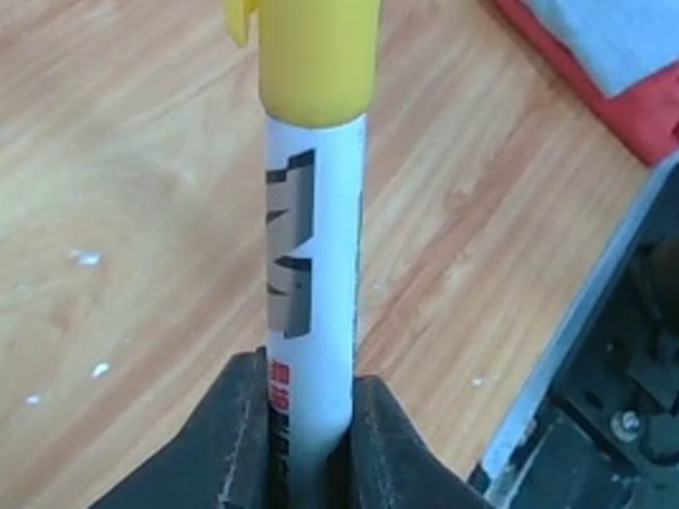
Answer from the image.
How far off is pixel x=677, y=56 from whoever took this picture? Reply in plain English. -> Pixel x=677, y=56 appears at a camera distance of 54.0 cm.
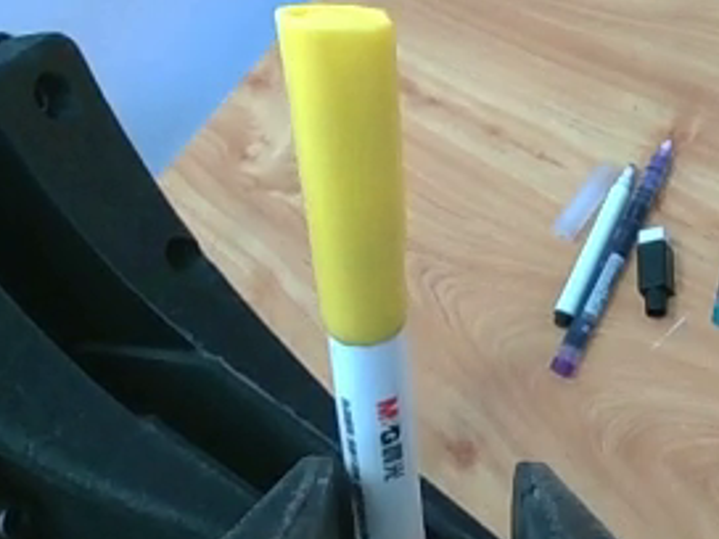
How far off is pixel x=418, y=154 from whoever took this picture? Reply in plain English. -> Pixel x=418, y=154 appears at a camera distance of 56.7 cm.
